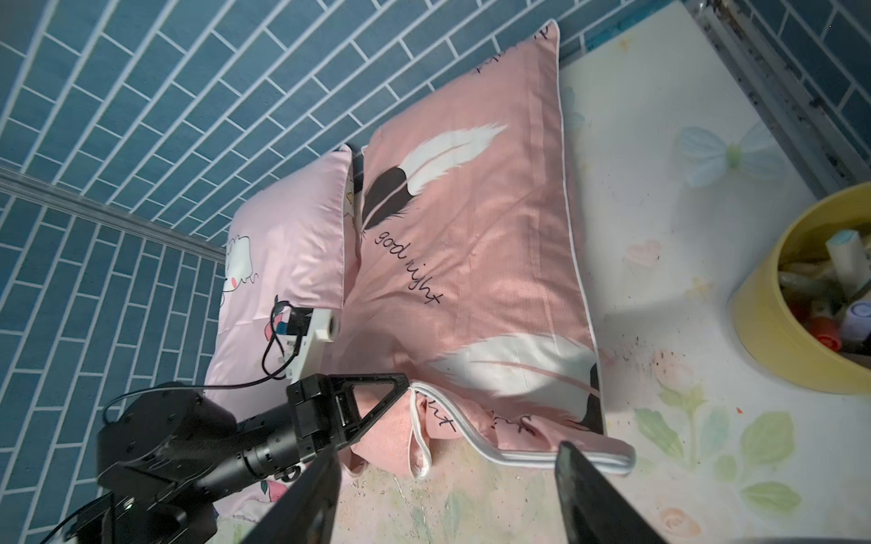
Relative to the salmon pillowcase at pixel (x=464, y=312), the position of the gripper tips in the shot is lower.
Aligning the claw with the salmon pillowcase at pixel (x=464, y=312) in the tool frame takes 3.1 cm to the right and 10.7 cm down.
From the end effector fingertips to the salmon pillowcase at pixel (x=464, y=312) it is 26.8 cm.
